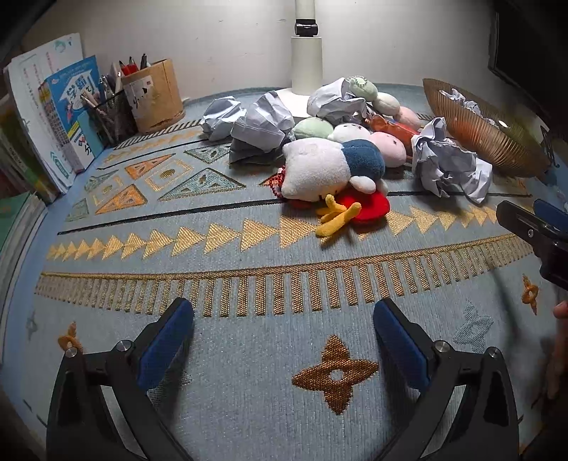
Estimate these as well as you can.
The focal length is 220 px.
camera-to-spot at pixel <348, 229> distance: 15 cm.
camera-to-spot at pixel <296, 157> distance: 15 cm.
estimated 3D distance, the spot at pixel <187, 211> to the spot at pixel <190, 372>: 12 cm.
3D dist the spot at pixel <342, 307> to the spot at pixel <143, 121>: 39 cm.
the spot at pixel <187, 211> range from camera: 17 cm.
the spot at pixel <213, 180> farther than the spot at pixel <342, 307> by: 8 cm.
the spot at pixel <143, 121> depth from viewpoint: 27 cm.
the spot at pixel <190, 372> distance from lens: 10 cm.
